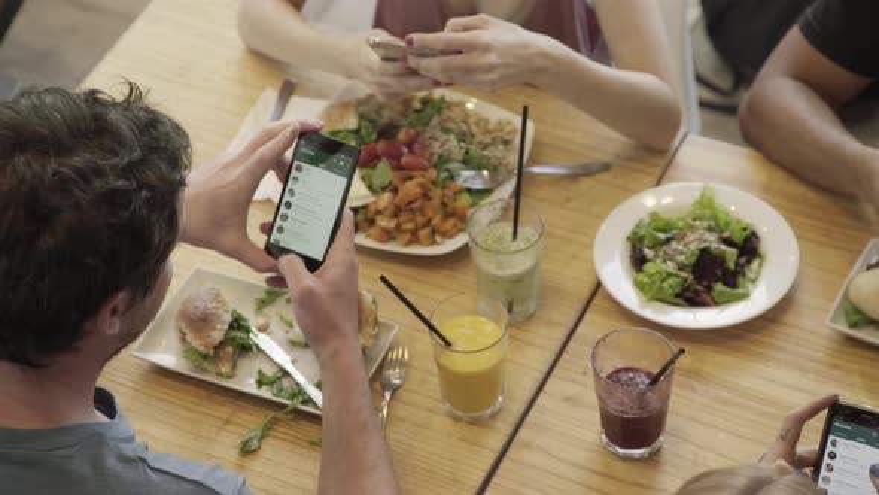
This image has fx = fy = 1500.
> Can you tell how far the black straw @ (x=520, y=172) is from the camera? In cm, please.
Roughly 160.8 cm from the viewpoint.
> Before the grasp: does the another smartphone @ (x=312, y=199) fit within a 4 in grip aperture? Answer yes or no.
Yes.
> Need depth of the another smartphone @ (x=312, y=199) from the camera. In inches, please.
About 61.9 in from the camera.
